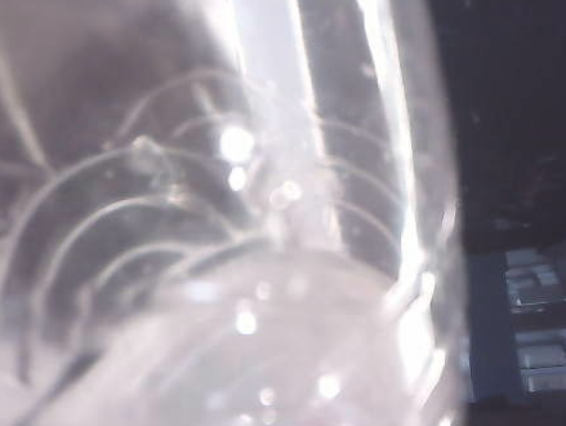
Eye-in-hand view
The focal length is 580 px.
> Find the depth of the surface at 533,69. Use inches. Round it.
18 inches.
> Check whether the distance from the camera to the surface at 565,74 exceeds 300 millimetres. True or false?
True.
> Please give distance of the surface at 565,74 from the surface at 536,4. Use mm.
58 millimetres.
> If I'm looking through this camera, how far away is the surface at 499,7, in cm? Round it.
45 centimetres.
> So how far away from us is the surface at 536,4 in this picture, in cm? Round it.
44 centimetres.
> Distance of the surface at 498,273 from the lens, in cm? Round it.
49 centimetres.
